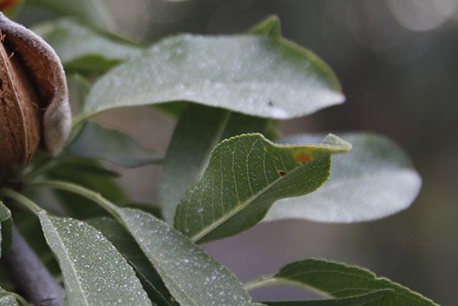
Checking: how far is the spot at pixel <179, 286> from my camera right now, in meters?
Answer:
Depth: 0.197 m.
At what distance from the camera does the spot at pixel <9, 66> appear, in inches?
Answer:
8.1 in or so.
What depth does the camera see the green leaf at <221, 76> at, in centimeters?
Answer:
I'd estimate 23.4 cm.
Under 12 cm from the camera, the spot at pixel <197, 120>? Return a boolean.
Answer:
False
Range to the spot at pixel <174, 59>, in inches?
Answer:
Somewhere near 9.4 in.
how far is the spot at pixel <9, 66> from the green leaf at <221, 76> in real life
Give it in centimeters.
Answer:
The distance is about 5.3 cm.
